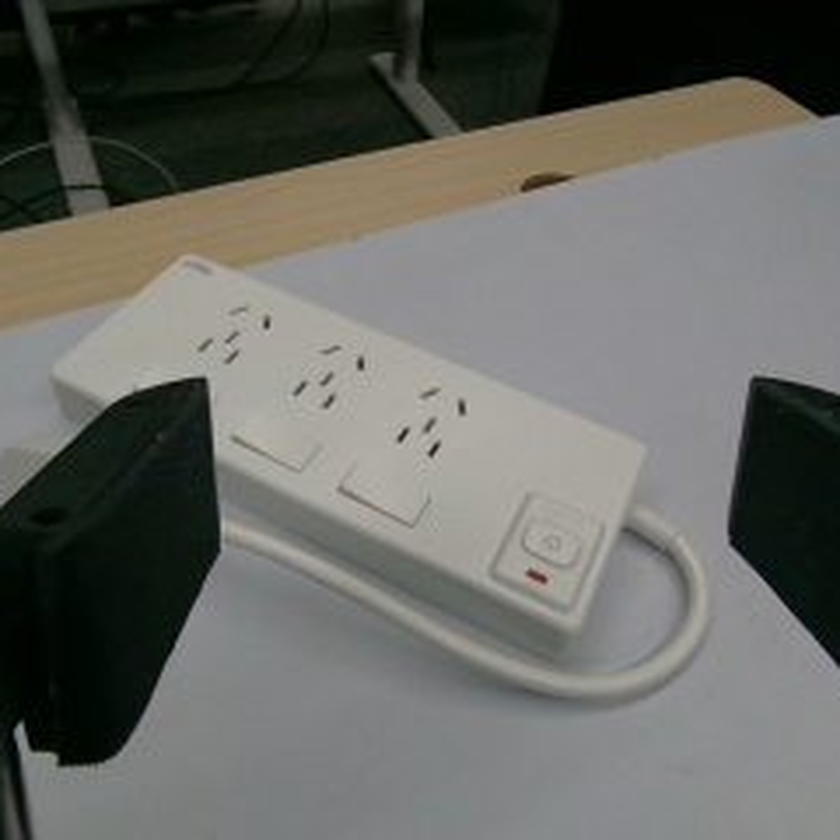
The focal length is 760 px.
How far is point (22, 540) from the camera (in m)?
0.07
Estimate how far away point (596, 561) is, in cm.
25.1
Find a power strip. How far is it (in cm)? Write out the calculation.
Position in the image: (456, 484)
Edge pixels: (111, 322), (607, 558)
Size in the image = √((607 − 111)² + (558 − 322)²) = 549 px
Actual size ≈ 21.1 cm
Distance from the camera = focal length × actual size / size in the image = 760 × 21.1 / 549 = 29.2 cm
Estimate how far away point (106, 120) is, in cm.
170.6
